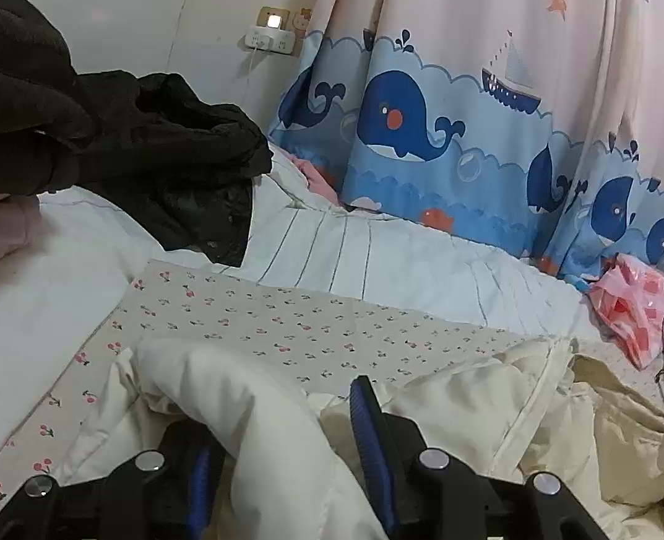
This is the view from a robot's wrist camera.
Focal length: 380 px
Locate a white striped quilt with one point. (390,259)
is there a cream jacket here yes
Is the separation between the whale-print curtain at (445,129) and the camera under 220 centimeters? yes
